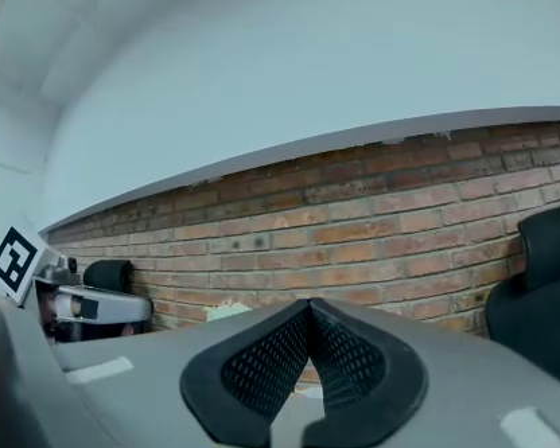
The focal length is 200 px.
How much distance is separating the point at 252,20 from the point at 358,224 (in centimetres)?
88.5

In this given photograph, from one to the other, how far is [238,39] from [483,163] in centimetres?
94.4

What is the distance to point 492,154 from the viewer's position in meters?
0.38

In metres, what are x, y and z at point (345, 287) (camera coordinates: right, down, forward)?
(0.170, 0.172, 0.519)

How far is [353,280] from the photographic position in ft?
1.68

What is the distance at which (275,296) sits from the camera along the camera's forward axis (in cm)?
59.3

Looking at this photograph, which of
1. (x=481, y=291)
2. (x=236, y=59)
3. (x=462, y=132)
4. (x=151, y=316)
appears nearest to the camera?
(x=481, y=291)

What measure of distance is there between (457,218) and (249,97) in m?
0.68

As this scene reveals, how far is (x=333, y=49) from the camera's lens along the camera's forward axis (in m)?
0.45

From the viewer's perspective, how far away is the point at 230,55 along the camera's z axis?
1.958 feet

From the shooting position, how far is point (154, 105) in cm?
73.7

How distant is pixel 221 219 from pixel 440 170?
0.70m

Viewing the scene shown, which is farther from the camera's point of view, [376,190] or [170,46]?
[170,46]

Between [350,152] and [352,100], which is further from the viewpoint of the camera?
[350,152]

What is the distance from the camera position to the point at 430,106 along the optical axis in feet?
1.12

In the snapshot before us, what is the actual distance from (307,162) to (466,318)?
0.63 m

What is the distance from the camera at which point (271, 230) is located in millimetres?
617

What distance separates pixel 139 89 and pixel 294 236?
3.592 feet

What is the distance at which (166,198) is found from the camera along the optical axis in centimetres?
82.2

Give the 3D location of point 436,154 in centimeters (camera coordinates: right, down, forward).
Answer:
(43.4, -19.0, 44.4)

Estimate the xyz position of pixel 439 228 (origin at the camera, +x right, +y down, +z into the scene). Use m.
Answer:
(0.411, 0.020, 0.435)

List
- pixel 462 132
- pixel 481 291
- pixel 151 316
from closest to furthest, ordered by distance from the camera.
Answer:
pixel 481 291 → pixel 462 132 → pixel 151 316
